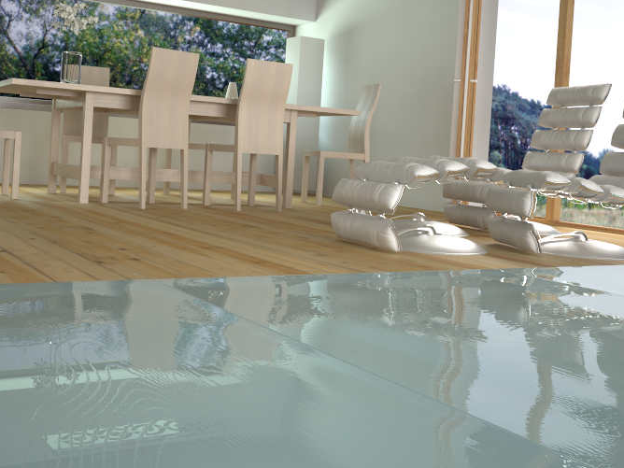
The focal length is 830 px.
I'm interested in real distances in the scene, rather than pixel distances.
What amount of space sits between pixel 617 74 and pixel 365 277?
140 inches

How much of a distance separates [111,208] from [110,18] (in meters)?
3.38

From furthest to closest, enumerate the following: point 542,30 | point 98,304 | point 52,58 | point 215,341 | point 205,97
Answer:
point 542,30
point 52,58
point 205,97
point 98,304
point 215,341

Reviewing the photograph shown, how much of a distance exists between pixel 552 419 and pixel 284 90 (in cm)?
446

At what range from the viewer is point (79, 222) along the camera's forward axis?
4.08 metres

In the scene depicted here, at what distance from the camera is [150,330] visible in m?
1.84

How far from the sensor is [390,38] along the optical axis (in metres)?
7.41

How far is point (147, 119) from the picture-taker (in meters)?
5.19

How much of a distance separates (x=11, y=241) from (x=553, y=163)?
3.47m

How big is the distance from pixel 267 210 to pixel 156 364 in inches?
165

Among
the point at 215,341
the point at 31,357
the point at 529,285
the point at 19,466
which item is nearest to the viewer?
the point at 19,466

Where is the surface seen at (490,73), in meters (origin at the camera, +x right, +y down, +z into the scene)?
(1.51, -1.36, 6.92)

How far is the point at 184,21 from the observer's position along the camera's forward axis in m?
8.15

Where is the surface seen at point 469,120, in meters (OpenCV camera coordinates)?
(1.29, -0.92, 6.72)

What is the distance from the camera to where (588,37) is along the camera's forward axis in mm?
5769

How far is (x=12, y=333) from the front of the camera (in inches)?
67.7

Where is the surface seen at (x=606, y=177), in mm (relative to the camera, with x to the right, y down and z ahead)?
(1497, -291, 4209)

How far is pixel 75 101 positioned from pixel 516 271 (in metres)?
3.45

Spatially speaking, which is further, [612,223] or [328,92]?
[328,92]

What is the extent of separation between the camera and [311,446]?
1.18 m

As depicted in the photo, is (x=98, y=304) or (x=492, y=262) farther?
(x=492, y=262)

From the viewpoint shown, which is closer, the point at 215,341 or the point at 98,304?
the point at 215,341

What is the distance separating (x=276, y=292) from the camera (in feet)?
7.93
